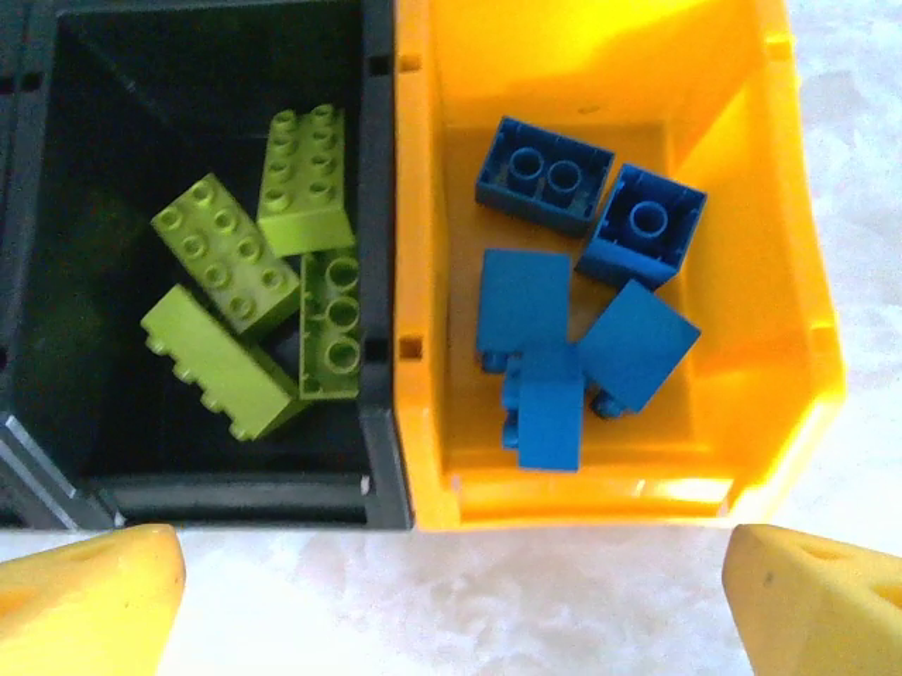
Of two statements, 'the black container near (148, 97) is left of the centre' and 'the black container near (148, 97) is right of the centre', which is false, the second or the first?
The second.
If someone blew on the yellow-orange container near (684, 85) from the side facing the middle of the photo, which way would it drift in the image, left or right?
Right.
